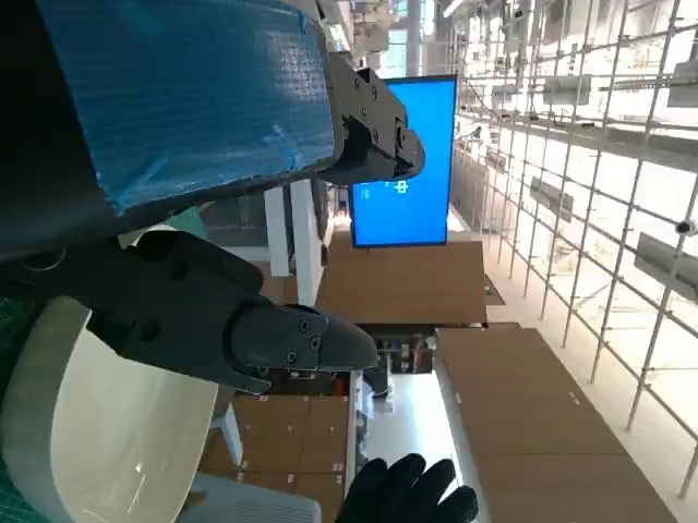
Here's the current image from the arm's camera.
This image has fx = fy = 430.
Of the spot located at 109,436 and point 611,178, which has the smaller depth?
the spot located at 109,436
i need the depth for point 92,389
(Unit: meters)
0.32 metres
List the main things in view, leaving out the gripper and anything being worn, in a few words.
blue screen, brown panels, metal grid, curved cream object
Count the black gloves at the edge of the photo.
one
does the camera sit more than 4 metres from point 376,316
no
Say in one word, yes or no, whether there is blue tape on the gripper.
Yes
